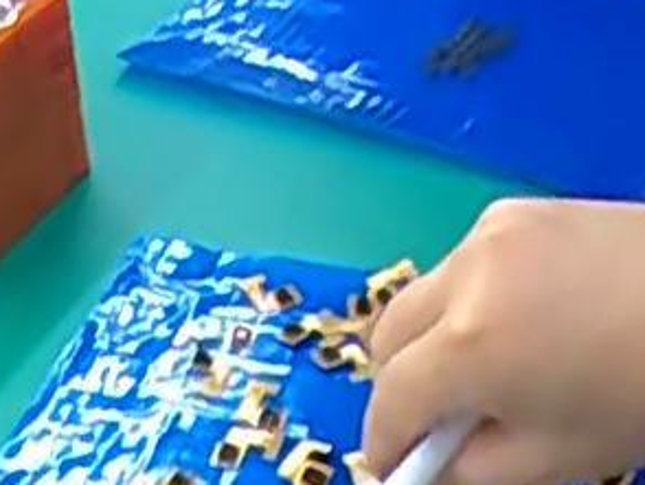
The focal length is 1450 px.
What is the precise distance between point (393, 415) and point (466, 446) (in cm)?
1.9

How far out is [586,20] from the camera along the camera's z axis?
0.62 metres

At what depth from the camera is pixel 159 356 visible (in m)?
0.45

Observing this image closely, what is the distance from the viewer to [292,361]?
44.3 centimetres

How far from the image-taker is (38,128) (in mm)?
492

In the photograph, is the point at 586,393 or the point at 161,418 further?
the point at 161,418

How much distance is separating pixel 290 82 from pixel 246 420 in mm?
173

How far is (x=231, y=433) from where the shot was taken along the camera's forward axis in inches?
16.58

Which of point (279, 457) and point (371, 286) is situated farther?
point (371, 286)

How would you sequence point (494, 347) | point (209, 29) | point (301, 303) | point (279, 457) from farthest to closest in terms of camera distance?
point (209, 29) > point (301, 303) > point (279, 457) > point (494, 347)

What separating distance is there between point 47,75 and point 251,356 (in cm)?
12.5

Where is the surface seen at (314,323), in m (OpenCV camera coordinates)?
(-0.002, 0.025, 0.454)

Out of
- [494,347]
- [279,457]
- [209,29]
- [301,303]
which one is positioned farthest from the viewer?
[209,29]

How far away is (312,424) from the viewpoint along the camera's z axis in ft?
1.38

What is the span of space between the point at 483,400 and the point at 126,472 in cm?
12.0

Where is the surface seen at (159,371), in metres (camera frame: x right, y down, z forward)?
(-0.050, 0.039, 0.443)

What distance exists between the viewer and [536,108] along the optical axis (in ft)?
2.24

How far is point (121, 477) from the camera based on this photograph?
0.41m

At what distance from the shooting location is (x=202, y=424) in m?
0.43

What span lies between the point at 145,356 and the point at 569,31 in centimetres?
27.4

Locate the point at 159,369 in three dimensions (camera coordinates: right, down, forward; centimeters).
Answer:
(-5.0, 3.9, 44.4)

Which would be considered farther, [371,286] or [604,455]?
[371,286]

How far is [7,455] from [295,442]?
8.3cm
